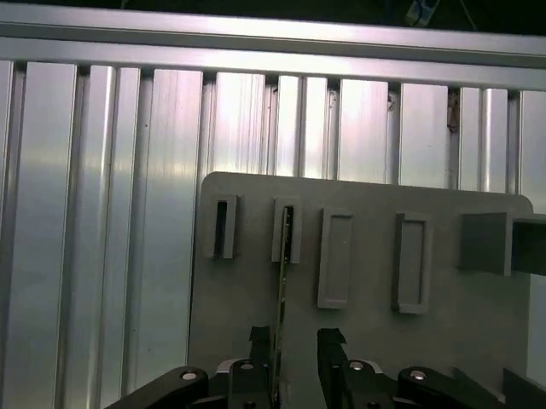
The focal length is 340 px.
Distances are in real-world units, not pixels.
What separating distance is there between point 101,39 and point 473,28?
3.974ft

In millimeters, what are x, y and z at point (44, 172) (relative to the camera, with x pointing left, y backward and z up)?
(142, -210, 23)

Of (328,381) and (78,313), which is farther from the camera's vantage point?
(78,313)

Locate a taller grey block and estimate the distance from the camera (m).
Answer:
(486, 242), 0.183 m

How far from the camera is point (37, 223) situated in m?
0.208

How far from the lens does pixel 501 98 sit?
219 mm

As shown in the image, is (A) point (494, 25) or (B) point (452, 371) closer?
(B) point (452, 371)

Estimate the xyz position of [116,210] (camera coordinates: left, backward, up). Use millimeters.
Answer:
(97, -210, -1)

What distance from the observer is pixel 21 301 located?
0.675 feet

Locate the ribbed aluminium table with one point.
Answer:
(102, 213)

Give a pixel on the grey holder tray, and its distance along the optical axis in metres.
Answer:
(242, 299), 0.202 metres

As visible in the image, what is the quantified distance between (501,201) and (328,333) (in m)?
0.146

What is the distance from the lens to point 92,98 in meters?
0.212

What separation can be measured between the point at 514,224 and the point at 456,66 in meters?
0.108

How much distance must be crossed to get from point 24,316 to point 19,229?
2.11 inches

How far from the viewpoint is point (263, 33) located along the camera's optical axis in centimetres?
21.5

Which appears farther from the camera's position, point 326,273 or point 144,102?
point 144,102

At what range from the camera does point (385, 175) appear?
8.46 inches

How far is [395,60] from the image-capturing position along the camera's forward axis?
21.8 cm

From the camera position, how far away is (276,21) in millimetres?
216
